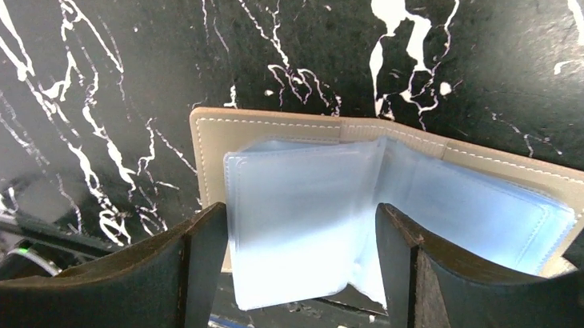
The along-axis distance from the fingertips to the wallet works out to 0.9 centimeters.
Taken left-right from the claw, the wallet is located 2.4 centimeters to the right.
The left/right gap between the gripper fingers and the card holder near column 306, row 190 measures 0.3 centimeters to the right.
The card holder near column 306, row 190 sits 14.0 centimeters from the camera.
